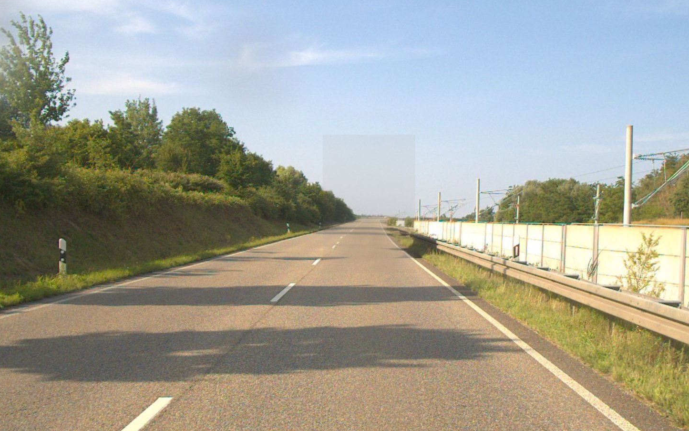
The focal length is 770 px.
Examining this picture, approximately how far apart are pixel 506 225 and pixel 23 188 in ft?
150

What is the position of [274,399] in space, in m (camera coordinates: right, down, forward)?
(-0.60, 1.50, 6.64)

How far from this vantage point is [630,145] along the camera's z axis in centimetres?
3484

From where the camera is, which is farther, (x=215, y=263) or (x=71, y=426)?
(x=215, y=263)

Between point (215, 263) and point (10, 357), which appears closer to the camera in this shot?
point (10, 357)

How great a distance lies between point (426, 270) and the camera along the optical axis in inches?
938

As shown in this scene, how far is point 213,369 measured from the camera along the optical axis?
25.9ft

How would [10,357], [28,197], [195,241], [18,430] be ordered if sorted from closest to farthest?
[18,430], [10,357], [28,197], [195,241]

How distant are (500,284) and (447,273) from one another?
5004 mm

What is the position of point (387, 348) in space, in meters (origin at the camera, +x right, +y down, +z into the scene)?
(0.52, 1.53, 9.32)

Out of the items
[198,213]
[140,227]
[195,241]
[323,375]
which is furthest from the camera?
[198,213]

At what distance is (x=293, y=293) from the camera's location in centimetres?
1618

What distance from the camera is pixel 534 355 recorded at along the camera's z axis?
29.2 feet

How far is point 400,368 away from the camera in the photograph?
26.5 ft

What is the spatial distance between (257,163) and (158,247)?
47856 mm

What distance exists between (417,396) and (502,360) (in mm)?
2118

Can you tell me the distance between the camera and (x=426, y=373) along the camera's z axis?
7828 mm

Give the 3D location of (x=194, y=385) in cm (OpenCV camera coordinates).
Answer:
(-137, 148, 712)

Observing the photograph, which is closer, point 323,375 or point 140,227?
point 323,375

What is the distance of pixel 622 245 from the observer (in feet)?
103

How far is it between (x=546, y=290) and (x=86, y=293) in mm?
8844

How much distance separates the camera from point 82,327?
35.2 feet

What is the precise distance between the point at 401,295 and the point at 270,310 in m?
3.86
